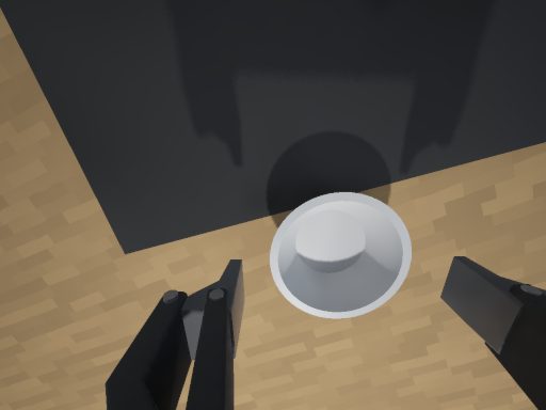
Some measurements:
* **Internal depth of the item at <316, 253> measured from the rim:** 2.5 centimetres
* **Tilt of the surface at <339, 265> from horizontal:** 2 degrees
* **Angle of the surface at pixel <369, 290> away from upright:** 22 degrees
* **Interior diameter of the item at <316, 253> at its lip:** 7.1 centimetres
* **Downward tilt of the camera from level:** 75 degrees
